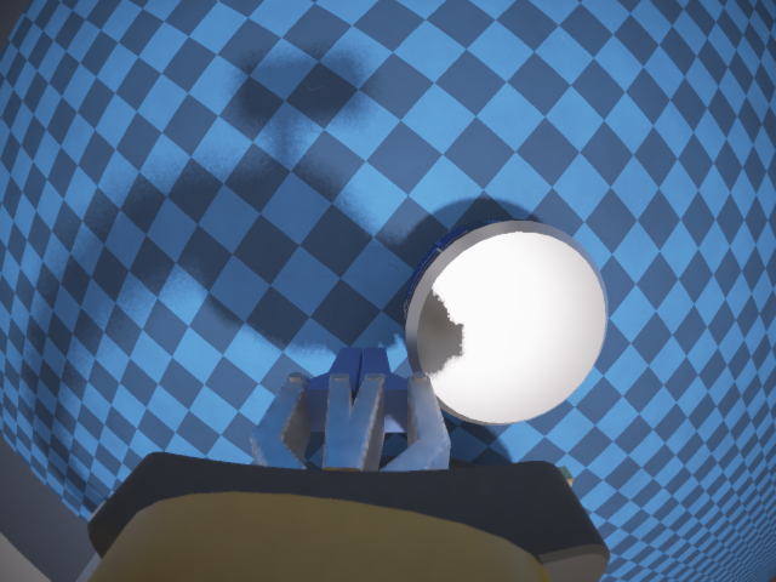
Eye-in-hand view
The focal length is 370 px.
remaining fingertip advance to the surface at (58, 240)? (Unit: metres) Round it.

Roughly 0.02m ahead of the tips.

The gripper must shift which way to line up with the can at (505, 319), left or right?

Pretty sure it's right.

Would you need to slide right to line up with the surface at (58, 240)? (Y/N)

N.

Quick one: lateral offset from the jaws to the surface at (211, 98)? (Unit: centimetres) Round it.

Probably 7cm to the left.

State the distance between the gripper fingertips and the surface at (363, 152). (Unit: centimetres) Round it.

Something like 9cm.

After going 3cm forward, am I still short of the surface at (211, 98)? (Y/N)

N.

